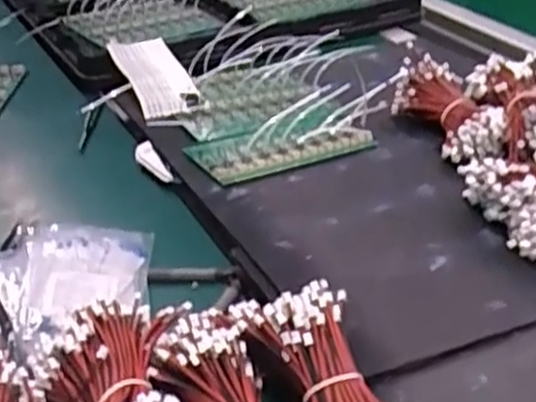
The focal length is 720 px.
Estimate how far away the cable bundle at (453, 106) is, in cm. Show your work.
Endpoints: (401, 78), (503, 155)
Real size ≈ 14.2 cm
Apparent size = √((503 − 401)² + (155 − 78)²) = 128 px
Distance = focal length × real size / apparent size = 720 × 14.2 / 128 = 79.9 cm
